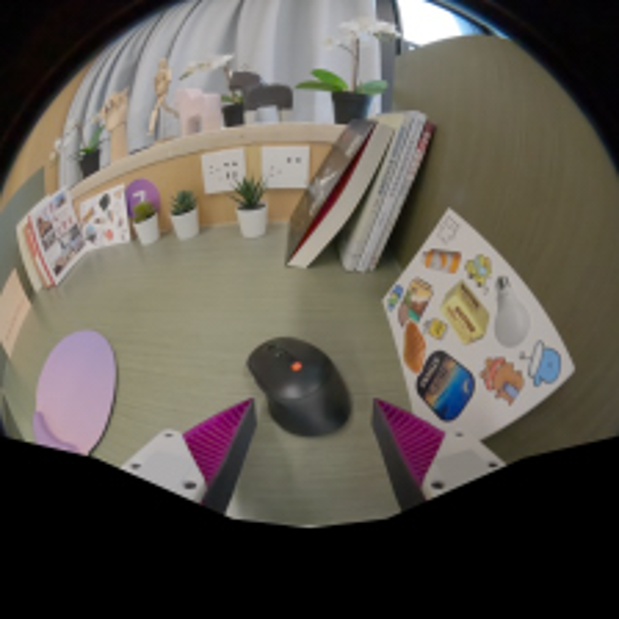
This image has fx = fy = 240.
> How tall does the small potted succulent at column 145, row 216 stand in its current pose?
8.8 centimetres.
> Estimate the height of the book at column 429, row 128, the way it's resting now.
23.0 centimetres.
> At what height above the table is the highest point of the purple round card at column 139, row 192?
13.8 centimetres.
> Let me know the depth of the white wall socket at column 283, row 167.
39.9 centimetres.
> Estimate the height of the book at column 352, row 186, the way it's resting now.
21.1 centimetres.
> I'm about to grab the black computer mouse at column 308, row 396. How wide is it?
6.2 centimetres.
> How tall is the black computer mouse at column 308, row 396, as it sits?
4.0 centimetres.
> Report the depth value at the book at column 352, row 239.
33.4 centimetres.
